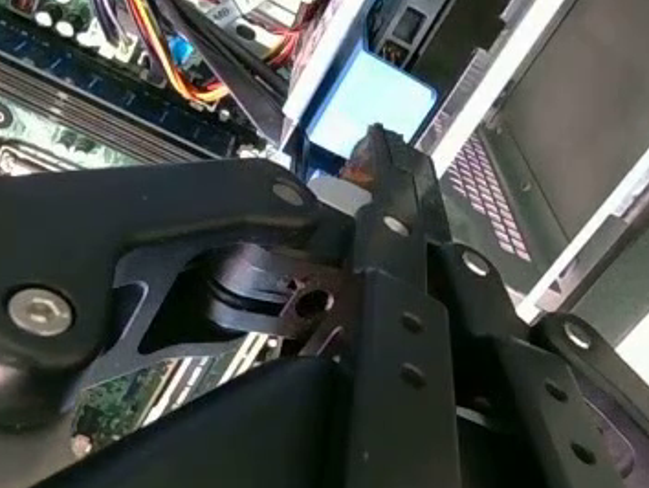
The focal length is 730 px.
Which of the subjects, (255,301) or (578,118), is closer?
(255,301)

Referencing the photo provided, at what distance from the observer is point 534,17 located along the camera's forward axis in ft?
0.546

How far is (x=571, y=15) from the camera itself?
0.302 meters

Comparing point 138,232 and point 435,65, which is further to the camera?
point 435,65

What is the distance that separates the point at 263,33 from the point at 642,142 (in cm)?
13.8

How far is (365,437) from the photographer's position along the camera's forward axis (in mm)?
72

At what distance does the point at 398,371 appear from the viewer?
0.274ft

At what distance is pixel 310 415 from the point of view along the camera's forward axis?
0.268 feet

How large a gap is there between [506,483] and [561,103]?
0.220 m

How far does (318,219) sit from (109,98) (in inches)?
8.24

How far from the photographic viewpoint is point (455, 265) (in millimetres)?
122

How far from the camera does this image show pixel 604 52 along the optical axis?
258 mm

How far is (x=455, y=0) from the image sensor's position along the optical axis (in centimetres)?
16.6

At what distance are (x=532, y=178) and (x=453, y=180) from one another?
41 mm

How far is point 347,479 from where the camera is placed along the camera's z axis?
0.066 meters

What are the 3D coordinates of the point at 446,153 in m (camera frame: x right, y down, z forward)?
(0.031, -0.023, 0.183)

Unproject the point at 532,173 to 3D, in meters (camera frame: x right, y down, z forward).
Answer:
(0.080, -0.027, 0.275)

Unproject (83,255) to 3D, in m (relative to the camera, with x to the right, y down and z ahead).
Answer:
(-0.026, 0.001, 0.080)

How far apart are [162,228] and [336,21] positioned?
103mm

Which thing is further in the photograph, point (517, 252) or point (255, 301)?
point (517, 252)

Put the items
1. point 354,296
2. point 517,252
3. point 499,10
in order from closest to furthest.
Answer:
1. point 354,296
2. point 499,10
3. point 517,252

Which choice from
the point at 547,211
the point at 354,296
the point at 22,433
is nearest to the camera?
the point at 22,433
